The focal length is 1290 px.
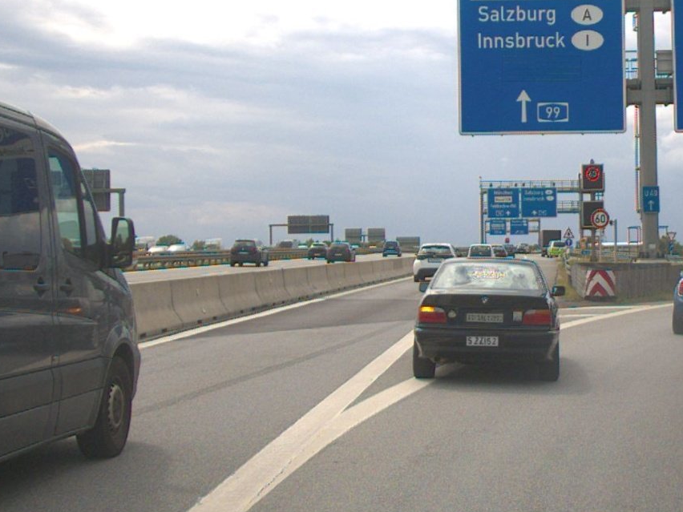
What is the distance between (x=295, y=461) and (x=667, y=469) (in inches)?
103

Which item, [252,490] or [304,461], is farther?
[304,461]

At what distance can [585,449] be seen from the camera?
965cm

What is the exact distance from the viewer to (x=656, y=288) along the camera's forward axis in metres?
37.1

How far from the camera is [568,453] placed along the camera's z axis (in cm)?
948

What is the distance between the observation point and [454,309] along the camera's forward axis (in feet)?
45.4

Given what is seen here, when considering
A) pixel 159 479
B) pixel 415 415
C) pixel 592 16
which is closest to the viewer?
pixel 159 479

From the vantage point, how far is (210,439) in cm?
1032

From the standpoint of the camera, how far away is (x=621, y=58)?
1721 inches

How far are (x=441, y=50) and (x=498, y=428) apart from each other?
3468 centimetres

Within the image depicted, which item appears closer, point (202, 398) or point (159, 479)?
point (159, 479)

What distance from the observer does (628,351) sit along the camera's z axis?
736 inches

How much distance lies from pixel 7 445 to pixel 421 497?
2364mm

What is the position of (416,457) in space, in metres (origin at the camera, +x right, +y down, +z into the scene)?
(0.55, 1.39, 9.43)

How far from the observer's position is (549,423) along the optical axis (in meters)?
11.1

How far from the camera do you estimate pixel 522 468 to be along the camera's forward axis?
885 cm

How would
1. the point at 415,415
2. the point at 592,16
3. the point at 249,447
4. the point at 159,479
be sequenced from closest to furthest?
the point at 159,479 → the point at 249,447 → the point at 415,415 → the point at 592,16

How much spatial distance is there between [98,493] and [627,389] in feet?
23.9

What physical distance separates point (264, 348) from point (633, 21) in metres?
30.5

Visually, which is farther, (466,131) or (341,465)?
(466,131)

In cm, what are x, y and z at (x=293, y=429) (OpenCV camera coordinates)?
(-38, 136, 1084)

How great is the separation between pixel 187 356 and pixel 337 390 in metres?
4.71

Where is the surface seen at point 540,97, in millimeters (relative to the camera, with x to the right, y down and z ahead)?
(6808, -5212, 44046)
